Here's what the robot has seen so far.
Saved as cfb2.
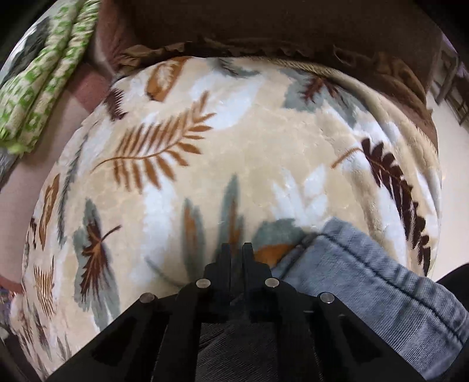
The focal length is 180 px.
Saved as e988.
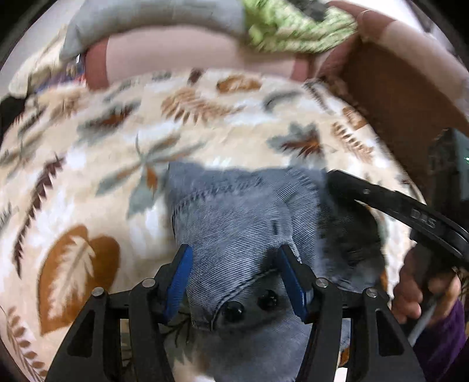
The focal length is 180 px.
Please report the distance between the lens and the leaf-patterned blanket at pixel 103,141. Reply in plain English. I'd estimate 23.0 centimetres.
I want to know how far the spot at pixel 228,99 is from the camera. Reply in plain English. 34.9 centimetres, roughly.
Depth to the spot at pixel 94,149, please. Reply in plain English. About 21.8 centimetres.
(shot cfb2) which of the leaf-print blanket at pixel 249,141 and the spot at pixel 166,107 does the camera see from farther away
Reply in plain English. I'd go with the spot at pixel 166,107.
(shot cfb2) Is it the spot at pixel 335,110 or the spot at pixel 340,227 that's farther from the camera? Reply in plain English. The spot at pixel 335,110 is deeper.
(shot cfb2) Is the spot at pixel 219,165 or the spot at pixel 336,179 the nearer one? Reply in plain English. Going with the spot at pixel 336,179.
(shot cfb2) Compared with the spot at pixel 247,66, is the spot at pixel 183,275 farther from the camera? no
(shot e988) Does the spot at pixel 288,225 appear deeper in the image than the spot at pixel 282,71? no
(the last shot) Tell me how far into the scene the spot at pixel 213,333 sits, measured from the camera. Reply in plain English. Roughly 10.4 centimetres.
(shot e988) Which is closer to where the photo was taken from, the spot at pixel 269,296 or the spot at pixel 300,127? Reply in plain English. The spot at pixel 269,296.
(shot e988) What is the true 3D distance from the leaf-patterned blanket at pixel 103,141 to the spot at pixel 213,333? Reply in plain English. Close to 30.9 centimetres.
